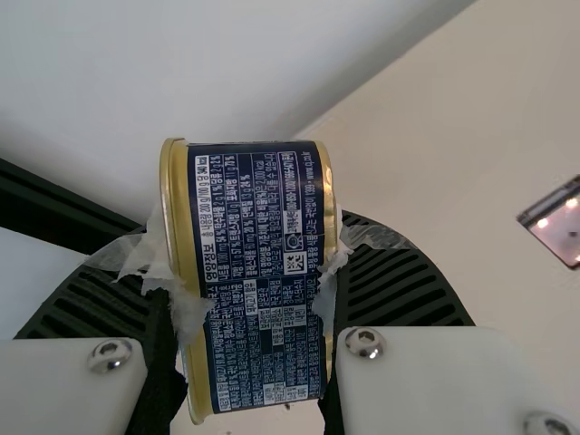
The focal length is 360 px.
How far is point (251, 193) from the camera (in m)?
0.097
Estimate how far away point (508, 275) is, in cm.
25.3
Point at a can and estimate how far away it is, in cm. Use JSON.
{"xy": [250, 207], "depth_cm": 9.7}
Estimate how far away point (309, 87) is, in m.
0.379
